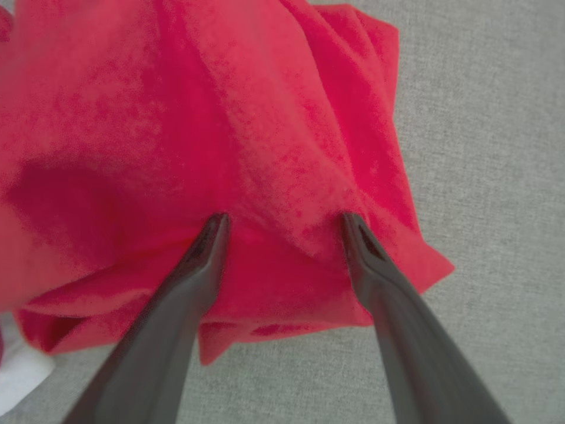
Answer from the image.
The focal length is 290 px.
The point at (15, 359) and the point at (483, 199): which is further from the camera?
point at (483, 199)

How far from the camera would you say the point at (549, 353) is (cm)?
15

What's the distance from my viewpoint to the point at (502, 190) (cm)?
14

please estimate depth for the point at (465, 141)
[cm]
14

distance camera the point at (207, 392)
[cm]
13

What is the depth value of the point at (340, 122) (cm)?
13

